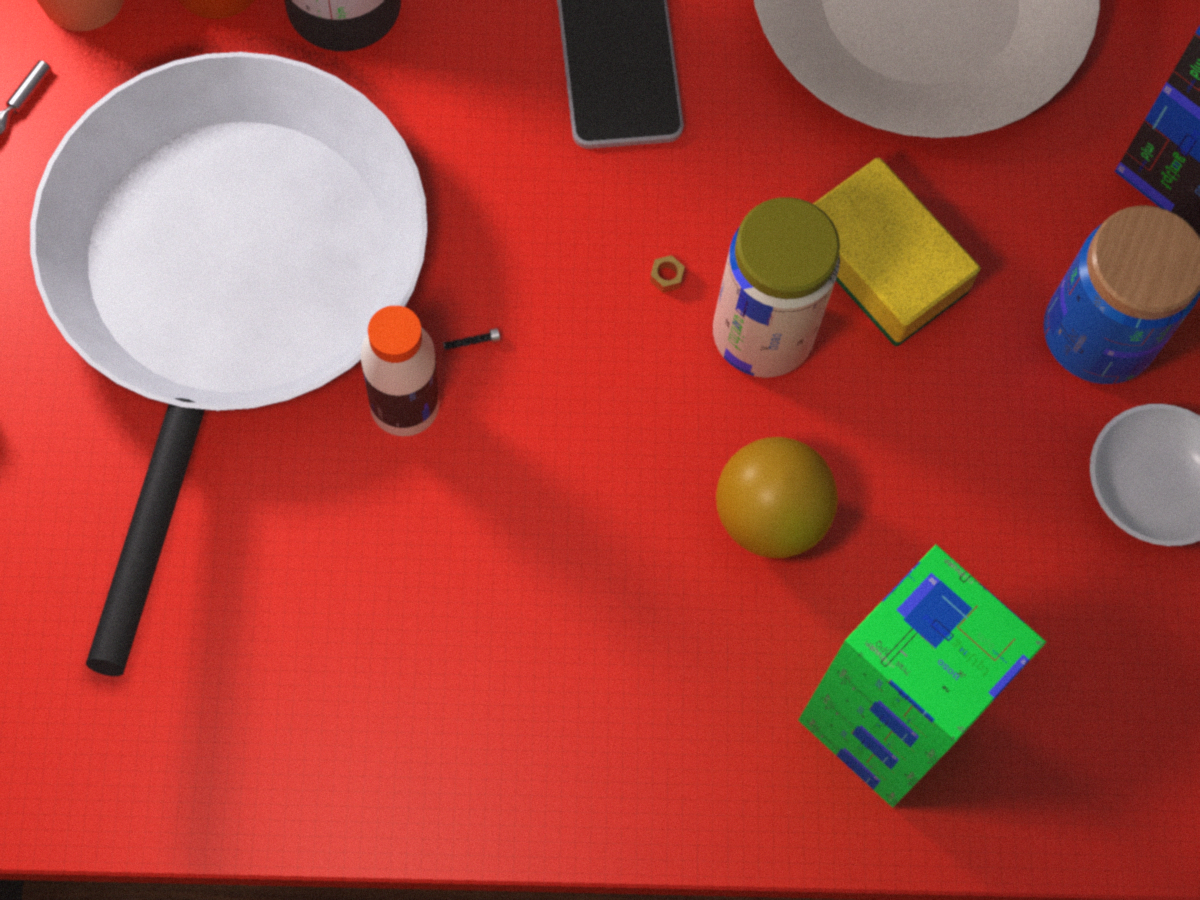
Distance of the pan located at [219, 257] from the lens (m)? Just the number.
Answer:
1.33
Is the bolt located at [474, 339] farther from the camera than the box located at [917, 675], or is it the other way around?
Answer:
bolt
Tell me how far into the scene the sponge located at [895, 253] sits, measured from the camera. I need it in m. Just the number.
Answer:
1.31
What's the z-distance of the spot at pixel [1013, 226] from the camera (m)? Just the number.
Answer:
1.36
